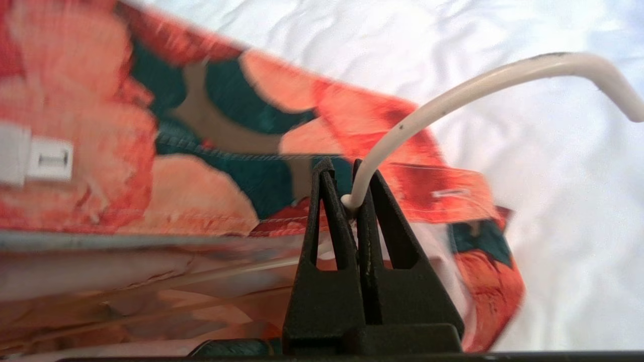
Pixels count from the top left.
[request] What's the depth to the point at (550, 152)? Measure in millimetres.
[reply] about 302 millimetres
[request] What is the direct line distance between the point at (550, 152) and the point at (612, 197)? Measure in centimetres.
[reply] about 6.1 centimetres
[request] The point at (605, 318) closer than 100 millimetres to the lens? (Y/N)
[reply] N
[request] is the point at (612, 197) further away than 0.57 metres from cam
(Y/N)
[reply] N
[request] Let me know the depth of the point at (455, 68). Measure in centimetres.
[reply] about 34.8 centimetres
